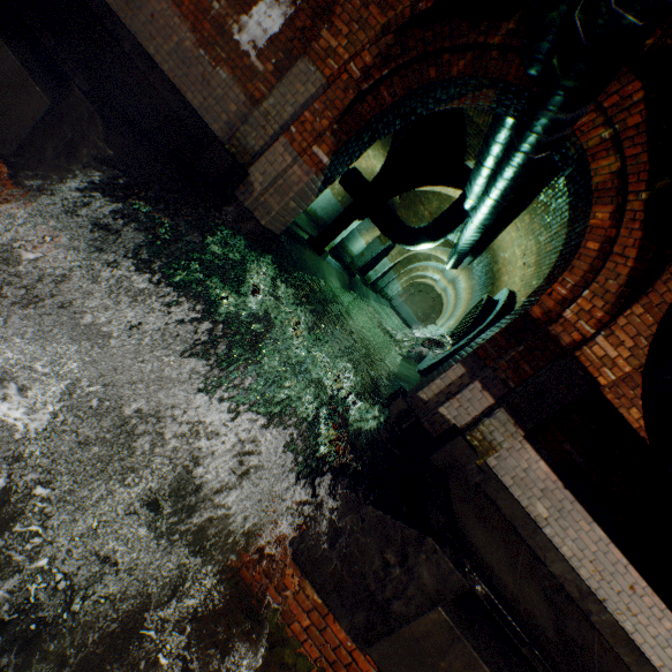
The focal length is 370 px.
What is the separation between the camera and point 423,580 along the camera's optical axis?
2.63 m

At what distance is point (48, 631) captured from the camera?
137 inches

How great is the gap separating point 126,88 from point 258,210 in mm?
2263

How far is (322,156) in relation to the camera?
5.07 m

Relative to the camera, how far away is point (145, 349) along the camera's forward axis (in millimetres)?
3353

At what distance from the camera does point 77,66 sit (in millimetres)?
4178

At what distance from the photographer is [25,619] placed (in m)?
3.79

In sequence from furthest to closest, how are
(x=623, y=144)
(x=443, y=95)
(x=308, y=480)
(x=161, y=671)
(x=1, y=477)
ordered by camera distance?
1. (x=443, y=95)
2. (x=623, y=144)
3. (x=161, y=671)
4. (x=308, y=480)
5. (x=1, y=477)

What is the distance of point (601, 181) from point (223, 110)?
197 inches

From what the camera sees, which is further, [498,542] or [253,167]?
[253,167]

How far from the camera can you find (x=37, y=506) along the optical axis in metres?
3.69

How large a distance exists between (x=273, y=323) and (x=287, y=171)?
7.17ft

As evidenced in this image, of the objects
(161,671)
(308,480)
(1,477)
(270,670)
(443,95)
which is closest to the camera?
(1,477)

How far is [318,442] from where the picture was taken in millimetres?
3026

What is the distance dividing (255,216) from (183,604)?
15.0ft

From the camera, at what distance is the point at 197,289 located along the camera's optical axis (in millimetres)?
3820

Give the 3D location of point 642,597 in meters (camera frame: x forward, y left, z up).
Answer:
(4.43, -3.68, -3.14)

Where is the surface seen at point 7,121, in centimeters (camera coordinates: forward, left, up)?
(325, 290, 189)

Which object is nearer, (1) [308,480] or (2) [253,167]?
(1) [308,480]

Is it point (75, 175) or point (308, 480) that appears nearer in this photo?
point (308, 480)

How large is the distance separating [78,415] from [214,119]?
4.33 meters

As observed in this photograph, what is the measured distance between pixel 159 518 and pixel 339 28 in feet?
19.4

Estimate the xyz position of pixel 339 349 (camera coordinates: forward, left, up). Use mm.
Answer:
(6678, -57, -258)
